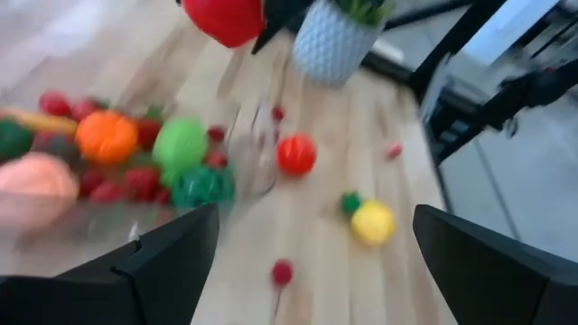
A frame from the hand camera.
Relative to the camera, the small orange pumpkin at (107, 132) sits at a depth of 0.274 m.
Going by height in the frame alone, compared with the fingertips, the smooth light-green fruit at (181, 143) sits higher.
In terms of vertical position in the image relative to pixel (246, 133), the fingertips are further down.
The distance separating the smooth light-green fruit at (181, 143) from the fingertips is 0.223 m.
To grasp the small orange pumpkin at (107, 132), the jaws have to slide left.
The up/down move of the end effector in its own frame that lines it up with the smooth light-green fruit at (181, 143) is 0.024 m down.
